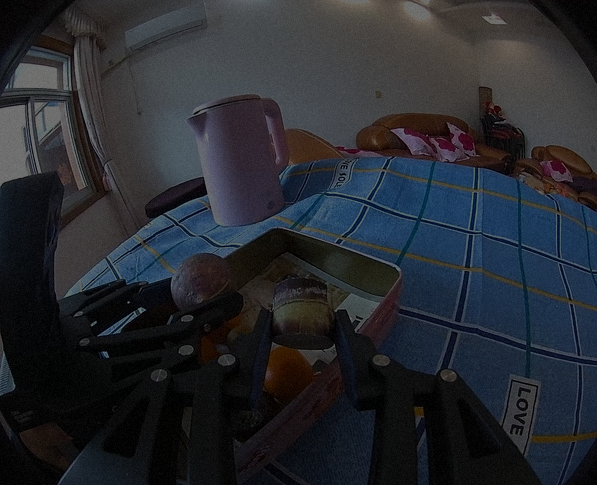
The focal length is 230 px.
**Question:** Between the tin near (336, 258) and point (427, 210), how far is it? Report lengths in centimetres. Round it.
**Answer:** Around 18 centimetres.

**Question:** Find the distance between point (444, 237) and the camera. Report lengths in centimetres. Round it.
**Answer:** Around 25 centimetres.

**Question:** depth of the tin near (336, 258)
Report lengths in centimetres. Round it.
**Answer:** Around 21 centimetres.

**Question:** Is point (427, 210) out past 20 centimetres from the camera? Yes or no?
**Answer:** Yes.

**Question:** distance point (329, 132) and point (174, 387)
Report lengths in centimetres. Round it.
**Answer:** Around 253 centimetres.

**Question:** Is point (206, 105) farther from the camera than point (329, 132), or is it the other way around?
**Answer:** Point (329, 132).

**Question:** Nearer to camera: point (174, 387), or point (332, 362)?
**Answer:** Point (174, 387).

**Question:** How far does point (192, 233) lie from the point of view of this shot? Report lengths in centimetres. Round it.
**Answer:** Around 38 centimetres.

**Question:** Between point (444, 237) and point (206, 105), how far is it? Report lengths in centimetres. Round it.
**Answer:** Around 38 centimetres.

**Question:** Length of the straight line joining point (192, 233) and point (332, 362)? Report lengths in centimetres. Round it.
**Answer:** Around 36 centimetres.

